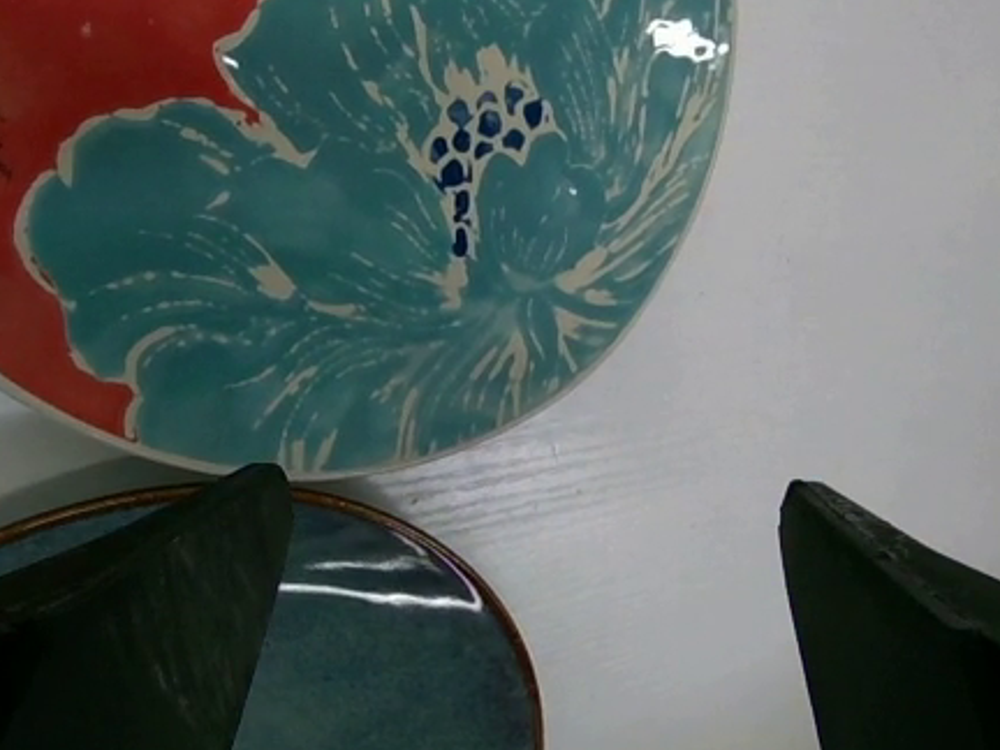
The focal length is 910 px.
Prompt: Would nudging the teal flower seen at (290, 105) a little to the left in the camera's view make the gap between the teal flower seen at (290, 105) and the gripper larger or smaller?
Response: larger

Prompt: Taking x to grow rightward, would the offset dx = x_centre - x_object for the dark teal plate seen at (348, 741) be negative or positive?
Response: positive

